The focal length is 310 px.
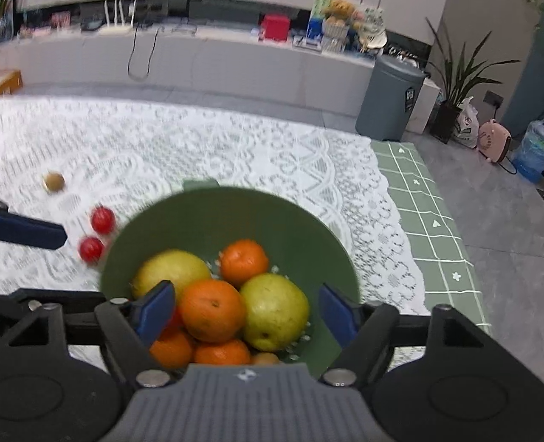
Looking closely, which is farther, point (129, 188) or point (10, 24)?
point (10, 24)

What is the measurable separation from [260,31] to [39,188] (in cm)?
156.6

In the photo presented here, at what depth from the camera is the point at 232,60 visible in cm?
143.1

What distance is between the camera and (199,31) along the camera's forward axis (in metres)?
1.421

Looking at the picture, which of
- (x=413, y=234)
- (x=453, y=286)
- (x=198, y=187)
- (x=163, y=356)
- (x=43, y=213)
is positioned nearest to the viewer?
(x=163, y=356)

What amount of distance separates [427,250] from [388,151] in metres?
0.244

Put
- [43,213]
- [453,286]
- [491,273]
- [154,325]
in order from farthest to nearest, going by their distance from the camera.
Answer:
[491,273], [453,286], [43,213], [154,325]

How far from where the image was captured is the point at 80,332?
74 mm

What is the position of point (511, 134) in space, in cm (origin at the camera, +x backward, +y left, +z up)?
(-181.6, -181.4, 61.6)

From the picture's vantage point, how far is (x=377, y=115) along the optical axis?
139.8cm

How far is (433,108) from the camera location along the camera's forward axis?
5.336ft

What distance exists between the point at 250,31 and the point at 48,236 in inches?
68.11

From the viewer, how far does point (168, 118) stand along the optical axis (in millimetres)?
525

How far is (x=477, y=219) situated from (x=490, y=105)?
1.132 meters

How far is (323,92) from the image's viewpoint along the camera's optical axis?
1.536 meters

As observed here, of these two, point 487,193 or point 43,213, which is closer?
point 43,213

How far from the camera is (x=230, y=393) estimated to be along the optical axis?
0.048m

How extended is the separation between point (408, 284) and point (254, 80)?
4.645 ft

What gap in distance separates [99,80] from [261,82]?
3.002ft

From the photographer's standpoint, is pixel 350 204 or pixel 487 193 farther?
pixel 487 193

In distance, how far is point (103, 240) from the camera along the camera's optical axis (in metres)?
0.320

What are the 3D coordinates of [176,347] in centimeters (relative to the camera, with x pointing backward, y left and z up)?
(-22.0, 7.0, -9.6)

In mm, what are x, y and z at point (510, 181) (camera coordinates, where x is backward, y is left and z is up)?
(-1567, -1502, 229)
